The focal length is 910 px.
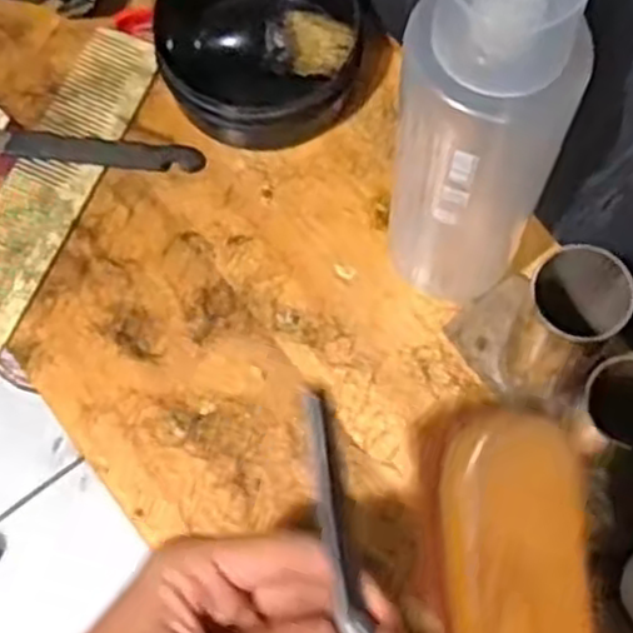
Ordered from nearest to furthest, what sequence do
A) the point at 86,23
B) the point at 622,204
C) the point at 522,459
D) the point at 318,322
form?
1. the point at 522,459
2. the point at 622,204
3. the point at 318,322
4. the point at 86,23

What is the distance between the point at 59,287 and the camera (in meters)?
0.446

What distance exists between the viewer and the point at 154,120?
1.574 ft

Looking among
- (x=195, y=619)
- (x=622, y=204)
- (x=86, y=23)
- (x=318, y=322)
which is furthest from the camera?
(x=86, y=23)

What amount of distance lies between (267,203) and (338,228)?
38mm

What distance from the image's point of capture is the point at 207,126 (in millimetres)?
474

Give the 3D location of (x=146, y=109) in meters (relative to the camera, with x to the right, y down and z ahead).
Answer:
(-0.087, -0.107, 0.480)

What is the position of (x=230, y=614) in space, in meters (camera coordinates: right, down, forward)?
(-0.029, 0.101, 0.305)

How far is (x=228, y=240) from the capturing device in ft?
1.481

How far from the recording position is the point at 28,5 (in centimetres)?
49.9

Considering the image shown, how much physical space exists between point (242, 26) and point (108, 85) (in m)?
0.076

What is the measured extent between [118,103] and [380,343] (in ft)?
0.613

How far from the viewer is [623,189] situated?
36.7 cm

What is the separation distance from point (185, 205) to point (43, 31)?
0.424 feet

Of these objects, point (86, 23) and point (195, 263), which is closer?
point (195, 263)

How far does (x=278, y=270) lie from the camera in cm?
44.4

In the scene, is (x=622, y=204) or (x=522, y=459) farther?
(x=622, y=204)

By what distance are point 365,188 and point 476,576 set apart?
27.6 centimetres

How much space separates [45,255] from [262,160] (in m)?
0.116

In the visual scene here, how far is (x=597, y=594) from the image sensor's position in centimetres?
38.1

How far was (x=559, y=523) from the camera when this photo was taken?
0.216 metres

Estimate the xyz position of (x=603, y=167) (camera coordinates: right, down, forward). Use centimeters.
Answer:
(11.7, -6.1, 36.7)

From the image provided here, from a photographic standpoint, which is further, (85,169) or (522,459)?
(85,169)
